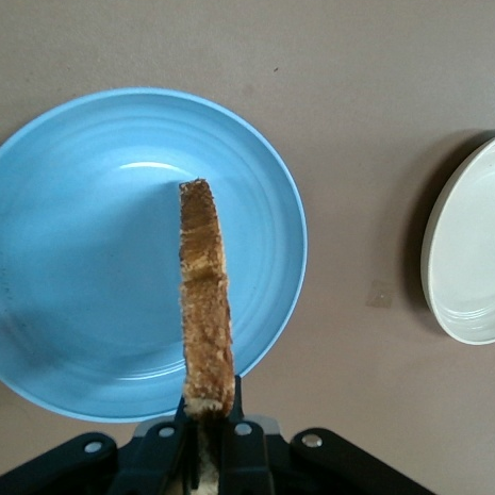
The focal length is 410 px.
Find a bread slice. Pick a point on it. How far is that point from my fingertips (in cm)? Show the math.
Where the fingertips would meet: pixel (214, 400), depth ≈ 16.4 cm
Bread slice: pixel (210, 377), depth ≈ 12.4 cm
Ahead = object depth - fingertip depth = 12.4 - 16.4 = -4.0 cm
Right of the fingertips ≈ 0.1 cm
Down from the fingertips ≈ -2.2 cm
Distance = sqrt(ahead^2 + right^2 + down^2) = sqrt((-4.0)^2 + 0.1^2 + (-2.2)^2) = 4.6 cm
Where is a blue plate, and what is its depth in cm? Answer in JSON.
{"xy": [65, 268], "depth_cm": 23.2}
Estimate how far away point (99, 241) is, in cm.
23.7
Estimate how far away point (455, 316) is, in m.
0.382
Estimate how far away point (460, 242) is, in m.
0.366
